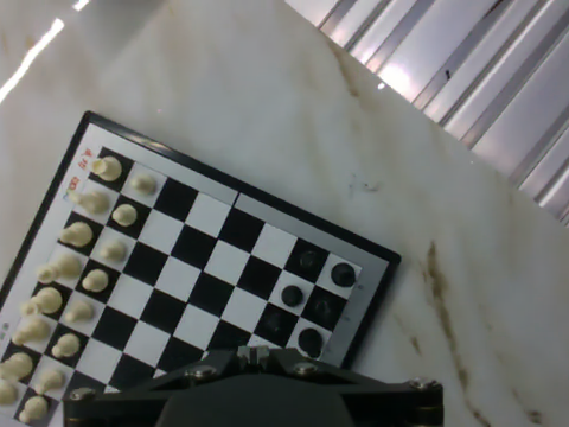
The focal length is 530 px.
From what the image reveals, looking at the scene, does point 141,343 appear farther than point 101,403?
Yes

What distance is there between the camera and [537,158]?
36.0 centimetres

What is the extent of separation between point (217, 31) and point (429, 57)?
14.1 centimetres

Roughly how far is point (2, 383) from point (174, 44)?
241mm

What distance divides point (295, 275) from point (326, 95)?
11.9cm

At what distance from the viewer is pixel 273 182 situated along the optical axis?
35.1 cm

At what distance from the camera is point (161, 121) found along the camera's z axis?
0.349 meters

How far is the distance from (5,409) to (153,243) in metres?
0.139

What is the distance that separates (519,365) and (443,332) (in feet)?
0.176

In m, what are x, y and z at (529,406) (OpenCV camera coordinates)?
(0.159, 0.125, 0.358)

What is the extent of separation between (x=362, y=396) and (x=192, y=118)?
10.42 inches

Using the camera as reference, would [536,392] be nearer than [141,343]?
No

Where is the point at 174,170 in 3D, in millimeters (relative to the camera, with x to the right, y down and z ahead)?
(-69, -27, 334)

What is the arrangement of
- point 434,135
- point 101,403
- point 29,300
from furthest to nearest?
1. point 434,135
2. point 29,300
3. point 101,403

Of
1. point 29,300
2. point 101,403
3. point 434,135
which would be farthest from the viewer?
point 434,135

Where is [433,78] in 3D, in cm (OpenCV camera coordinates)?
(9.8, -8.9, 35.7)

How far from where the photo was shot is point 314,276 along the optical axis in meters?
0.336

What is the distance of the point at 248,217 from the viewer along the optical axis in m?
0.336

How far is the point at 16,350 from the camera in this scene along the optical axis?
332 mm

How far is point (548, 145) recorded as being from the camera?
36.0 centimetres

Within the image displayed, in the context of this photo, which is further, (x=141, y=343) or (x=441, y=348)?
(x=441, y=348)

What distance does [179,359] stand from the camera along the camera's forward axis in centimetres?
33.5

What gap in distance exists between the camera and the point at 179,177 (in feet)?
1.098
